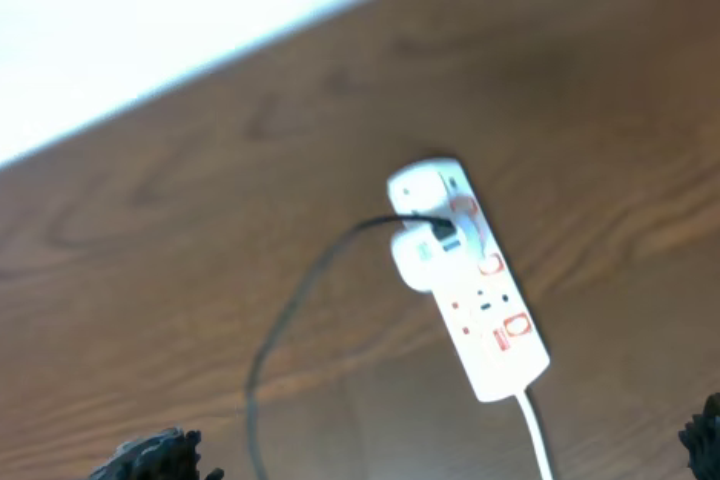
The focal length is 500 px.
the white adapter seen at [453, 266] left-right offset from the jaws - 19 mm to the right
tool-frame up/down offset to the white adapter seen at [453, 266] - 83 mm down
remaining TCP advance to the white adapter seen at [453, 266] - 281 mm
